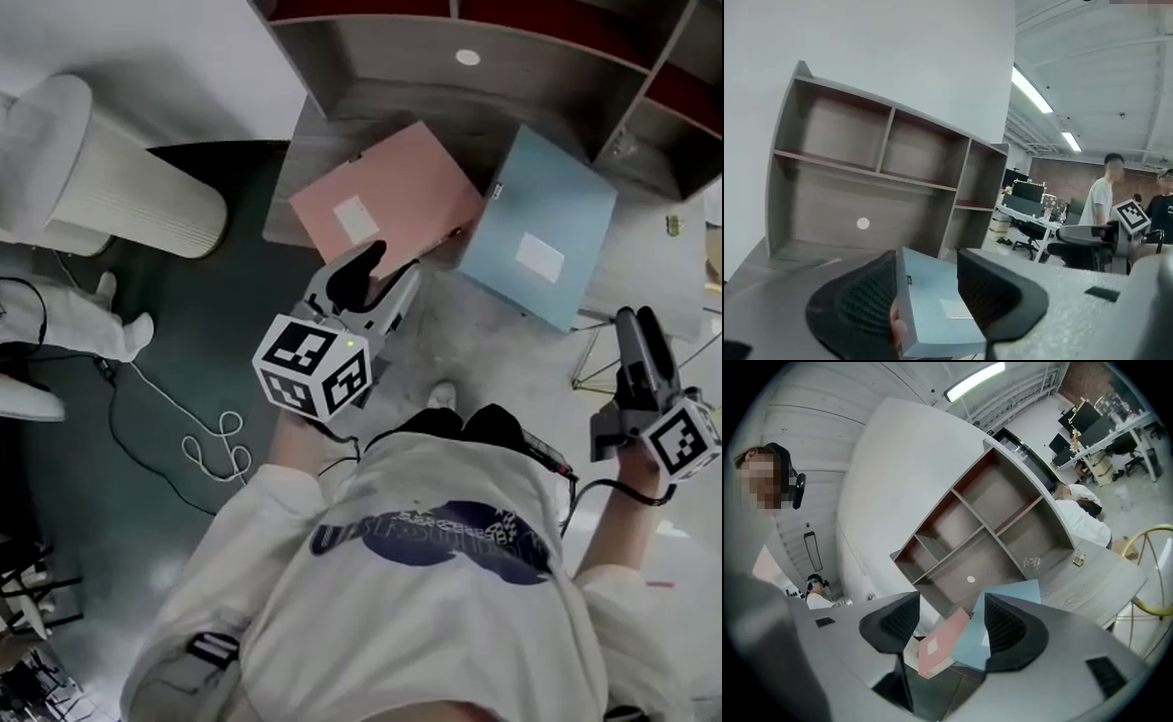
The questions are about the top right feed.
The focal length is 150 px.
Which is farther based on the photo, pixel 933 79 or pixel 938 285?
pixel 933 79

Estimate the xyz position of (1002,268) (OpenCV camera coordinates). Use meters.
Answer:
(0.026, 0.042, 0.067)

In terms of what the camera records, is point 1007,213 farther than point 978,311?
Yes

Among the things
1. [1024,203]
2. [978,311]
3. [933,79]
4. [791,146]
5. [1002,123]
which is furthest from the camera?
[1024,203]

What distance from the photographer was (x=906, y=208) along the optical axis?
0.633 meters

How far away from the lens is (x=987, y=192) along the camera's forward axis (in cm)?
78.9

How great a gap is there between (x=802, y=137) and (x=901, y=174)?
1.336 ft

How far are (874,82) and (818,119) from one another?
246 mm

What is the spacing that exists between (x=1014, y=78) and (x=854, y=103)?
1997mm

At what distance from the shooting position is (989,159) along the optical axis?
819mm

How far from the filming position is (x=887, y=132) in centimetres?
42.2

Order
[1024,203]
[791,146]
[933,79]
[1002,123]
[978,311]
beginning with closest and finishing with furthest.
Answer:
[978,311], [791,146], [933,79], [1002,123], [1024,203]

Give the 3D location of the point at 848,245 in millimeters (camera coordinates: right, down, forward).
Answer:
(-406, 275, 521)

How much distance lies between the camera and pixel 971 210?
2.768ft

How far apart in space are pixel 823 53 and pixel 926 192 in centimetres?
71.5

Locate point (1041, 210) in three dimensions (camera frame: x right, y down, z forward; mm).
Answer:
(1558, 512, 2374)

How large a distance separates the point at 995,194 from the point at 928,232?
1.246ft

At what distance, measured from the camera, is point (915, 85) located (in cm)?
56.5

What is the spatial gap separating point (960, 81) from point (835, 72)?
0.558 meters

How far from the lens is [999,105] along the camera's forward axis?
2.760ft

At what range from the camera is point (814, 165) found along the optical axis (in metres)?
0.415

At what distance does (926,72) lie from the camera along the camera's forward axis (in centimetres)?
57.9
